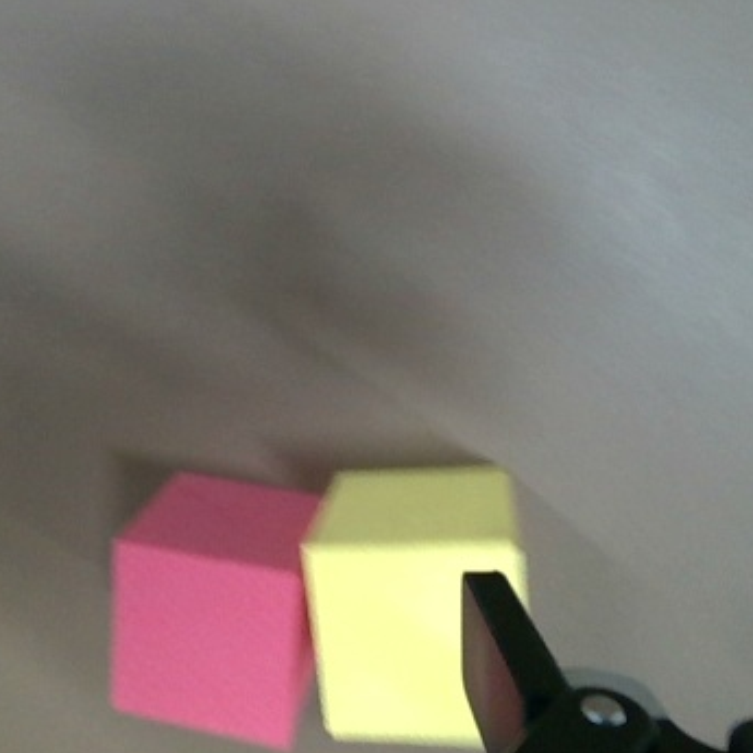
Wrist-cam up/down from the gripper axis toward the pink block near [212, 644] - Down
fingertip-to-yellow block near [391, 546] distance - 9 cm
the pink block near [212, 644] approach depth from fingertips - 9 cm
